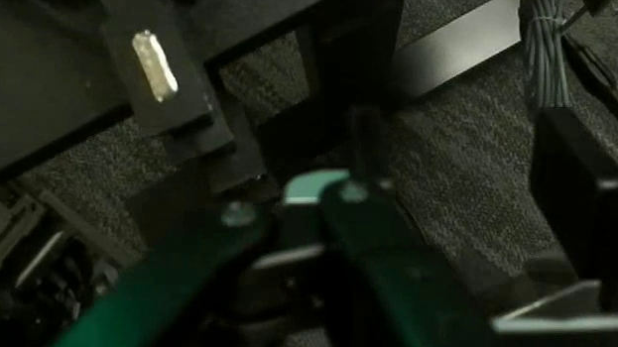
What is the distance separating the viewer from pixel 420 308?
0.09 m

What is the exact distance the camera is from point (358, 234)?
0.361 feet

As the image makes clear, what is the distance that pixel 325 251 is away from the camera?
0.12 metres

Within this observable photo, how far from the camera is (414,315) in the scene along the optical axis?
8.5 centimetres

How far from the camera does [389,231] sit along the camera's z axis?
0.11 metres

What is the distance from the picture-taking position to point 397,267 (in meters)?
0.10

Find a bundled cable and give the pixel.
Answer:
[542,40]

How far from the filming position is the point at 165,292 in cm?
10.0
